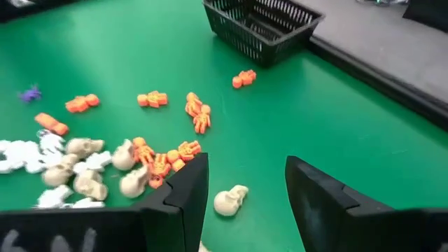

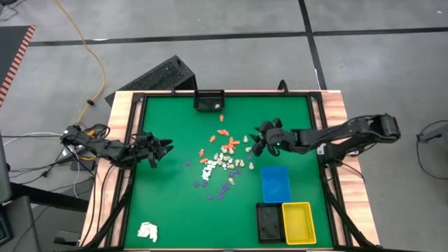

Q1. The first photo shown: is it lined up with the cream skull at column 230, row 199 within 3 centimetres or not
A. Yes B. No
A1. B

